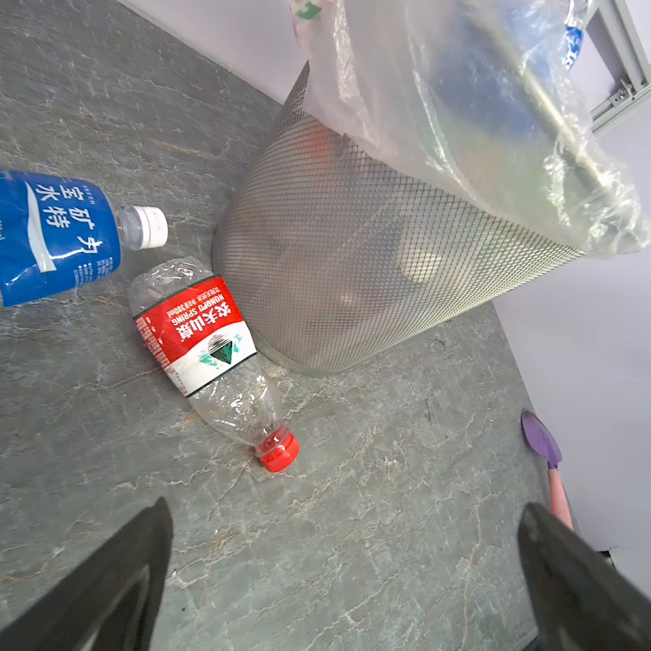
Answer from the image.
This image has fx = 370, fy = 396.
Sweeping a ruler's edge top-to-bottom across the picture, which object does it meet first, the red label @ (200, 310) or the red cap @ (280, 457)?
the red label
If the robot pushed the blue label @ (48, 222) sideways toward the red label @ (200, 310), would it push to the right or left, as seen by the camera?
right
In top-left-origin pixel coordinates, is the y of the blue label @ (48, 222) minus the y of the red cap @ (280, 457) positive or negative?
negative
When laying out callouts, which side of the red label @ (200, 310), right or left, is nearer the gripper?
right
Suppose a robot drags the blue label @ (48, 222) a little to the left. Relative to the image, is that away from the centre or toward the centre?
away from the centre
